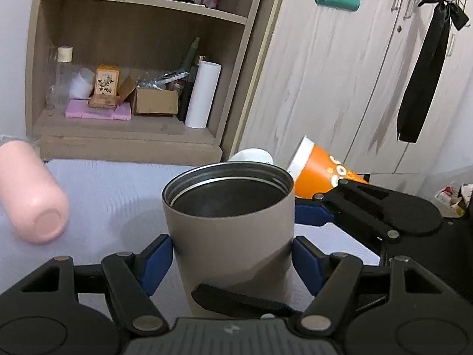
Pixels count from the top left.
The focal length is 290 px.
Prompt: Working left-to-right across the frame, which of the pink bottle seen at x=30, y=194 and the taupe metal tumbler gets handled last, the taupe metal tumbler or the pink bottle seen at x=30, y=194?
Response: the taupe metal tumbler

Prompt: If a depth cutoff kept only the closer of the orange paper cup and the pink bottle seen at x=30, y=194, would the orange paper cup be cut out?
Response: yes

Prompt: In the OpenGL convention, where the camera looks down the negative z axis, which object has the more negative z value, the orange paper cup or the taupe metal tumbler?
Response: the orange paper cup

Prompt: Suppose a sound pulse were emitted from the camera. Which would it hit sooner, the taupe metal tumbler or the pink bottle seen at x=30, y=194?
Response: the taupe metal tumbler

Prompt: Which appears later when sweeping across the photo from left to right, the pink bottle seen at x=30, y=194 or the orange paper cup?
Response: the orange paper cup

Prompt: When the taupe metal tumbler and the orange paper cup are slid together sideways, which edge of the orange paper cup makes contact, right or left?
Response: left

